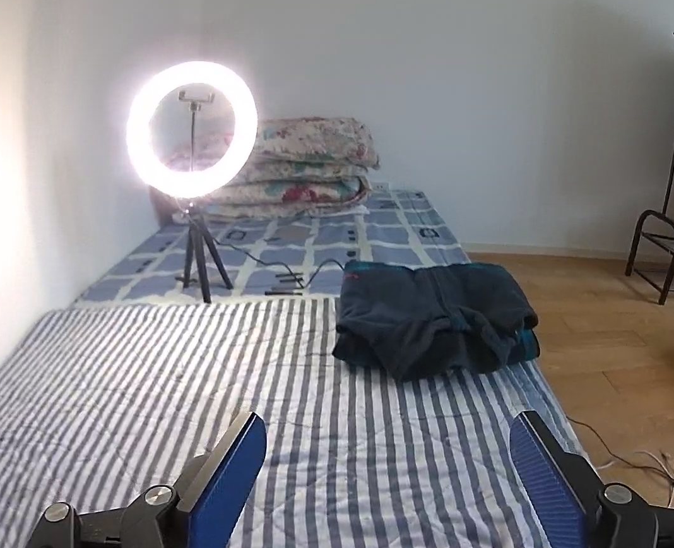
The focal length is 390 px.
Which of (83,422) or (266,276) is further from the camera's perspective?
(266,276)

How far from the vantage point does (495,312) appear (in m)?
0.525

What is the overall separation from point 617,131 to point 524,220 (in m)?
0.729

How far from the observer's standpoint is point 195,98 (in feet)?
2.231

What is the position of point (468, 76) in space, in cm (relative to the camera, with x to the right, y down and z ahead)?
(56.8, -92.1, 155.1)

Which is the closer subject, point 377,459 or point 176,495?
point 176,495

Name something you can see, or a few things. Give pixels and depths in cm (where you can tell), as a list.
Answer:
- dark blue-green garment (435, 319): 51.6 cm
- checked mattress (332, 232): 118.2 cm
- striped mattress (144, 386): 50.5 cm
- tripod (194, 125)

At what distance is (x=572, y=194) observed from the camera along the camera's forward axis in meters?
1.702

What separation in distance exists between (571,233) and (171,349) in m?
1.933

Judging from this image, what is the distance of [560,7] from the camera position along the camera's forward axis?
4.361 feet

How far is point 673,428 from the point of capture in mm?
691

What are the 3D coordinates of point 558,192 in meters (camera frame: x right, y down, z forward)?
(1.092, -0.437, 1.708)

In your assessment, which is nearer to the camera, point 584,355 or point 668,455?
point 668,455

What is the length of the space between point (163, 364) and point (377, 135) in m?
1.444

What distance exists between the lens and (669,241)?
4.567 ft

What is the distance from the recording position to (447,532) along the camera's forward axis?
0.934ft

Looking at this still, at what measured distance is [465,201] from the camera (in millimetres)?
1783

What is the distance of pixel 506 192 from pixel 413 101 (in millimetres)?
627
